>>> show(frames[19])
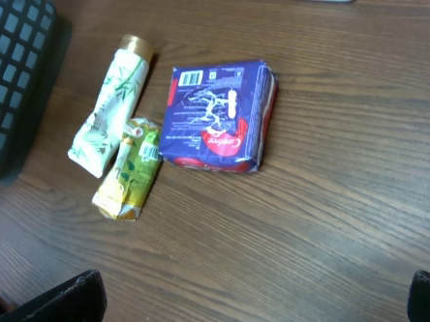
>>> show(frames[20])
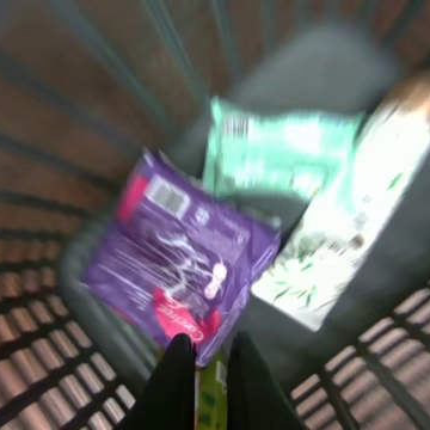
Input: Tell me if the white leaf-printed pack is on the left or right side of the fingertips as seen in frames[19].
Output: left
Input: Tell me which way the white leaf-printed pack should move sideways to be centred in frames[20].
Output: left
